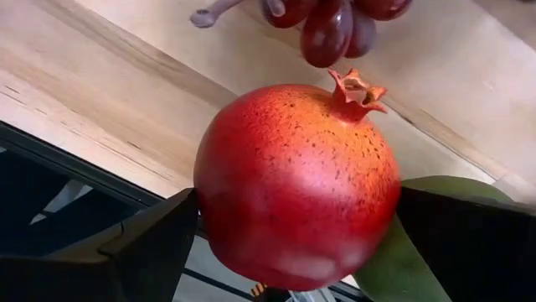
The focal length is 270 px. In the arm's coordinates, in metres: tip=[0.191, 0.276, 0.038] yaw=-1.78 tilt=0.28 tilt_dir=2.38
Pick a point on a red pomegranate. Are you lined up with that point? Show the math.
Red pomegranate: pixel (298, 184)
Going straight down, the gripper lands at: (298, 198)
Error right in the image ≈ 0.000 m
Error up in the image ≈ 0.025 m
Image right, in the arm's axes = (cos(yaw), sin(yaw)) = (cos(-1.78), sin(-1.78)) = (-0.208, -0.978)
Image up, in the arm's axes = (-sin(yaw), cos(yaw)) = (0.978, -0.208)
Move = error right · image right + error up · image up = 0.000 · (-0.208, -0.978) + 0.025 · (0.978, -0.208) = (0.024, -0.005) m
New position = tip + move = (0.191, 0.276) + (0.024, -0.005) = (0.215, 0.271) m
Length of the move = √(0.024² + (-0.005)²) = 0.025 m
Lined up (within 0.02 m)? 0.025 ≥ 0.02, so no
